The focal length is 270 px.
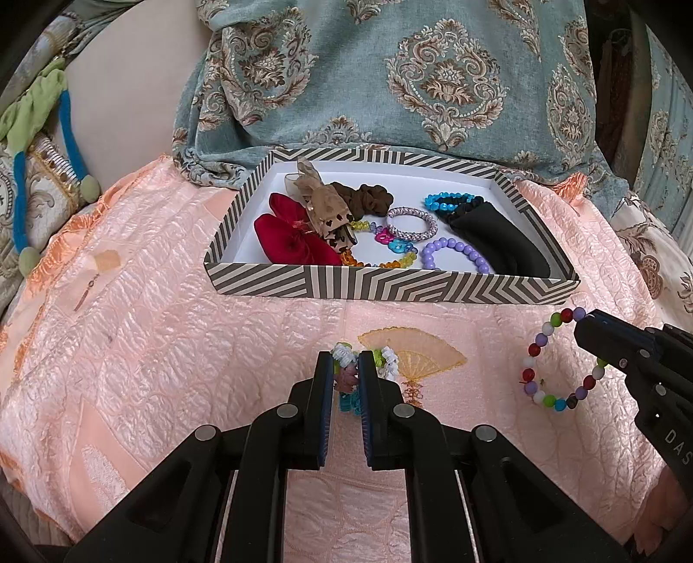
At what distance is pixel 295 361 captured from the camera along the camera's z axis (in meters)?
0.165

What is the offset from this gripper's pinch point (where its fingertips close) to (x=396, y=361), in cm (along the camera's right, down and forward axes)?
(3.3, 1.1, 3.6)

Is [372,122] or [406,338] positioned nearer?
[406,338]

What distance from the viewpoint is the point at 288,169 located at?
337 millimetres

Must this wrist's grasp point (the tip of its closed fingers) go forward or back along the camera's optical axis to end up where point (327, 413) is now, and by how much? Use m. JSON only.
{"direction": "back", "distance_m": 0.045}

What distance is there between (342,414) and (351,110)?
0.412 meters

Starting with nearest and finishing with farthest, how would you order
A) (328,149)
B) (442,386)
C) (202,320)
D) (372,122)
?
(442,386) → (202,320) → (328,149) → (372,122)

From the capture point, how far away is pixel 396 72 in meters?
0.315

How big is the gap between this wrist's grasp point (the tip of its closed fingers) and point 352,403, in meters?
0.025

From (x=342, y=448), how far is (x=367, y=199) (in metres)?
0.224

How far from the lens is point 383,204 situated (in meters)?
0.265

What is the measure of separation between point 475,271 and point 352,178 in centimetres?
20.2

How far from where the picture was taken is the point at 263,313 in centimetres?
19.0

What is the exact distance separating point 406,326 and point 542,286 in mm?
126

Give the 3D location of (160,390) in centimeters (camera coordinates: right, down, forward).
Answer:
(-12.5, 6.7, 13.8)

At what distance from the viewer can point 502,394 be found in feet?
0.488

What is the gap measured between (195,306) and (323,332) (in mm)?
106

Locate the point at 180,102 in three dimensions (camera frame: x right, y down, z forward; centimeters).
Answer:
(-28.3, -32.0, 30.3)

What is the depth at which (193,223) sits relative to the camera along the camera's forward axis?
0.251m

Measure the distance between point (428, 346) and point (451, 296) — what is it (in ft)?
0.150

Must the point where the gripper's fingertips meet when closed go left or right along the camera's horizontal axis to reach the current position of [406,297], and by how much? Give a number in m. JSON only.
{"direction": "right", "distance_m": 0.045}

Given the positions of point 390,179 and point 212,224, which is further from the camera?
point 390,179

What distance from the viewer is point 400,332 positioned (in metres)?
0.186

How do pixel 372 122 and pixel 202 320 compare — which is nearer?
pixel 202 320

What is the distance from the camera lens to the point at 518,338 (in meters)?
0.180

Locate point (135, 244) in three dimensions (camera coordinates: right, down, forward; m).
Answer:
(-0.266, -0.058, 0.255)

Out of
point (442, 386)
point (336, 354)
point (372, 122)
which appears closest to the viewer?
point (336, 354)
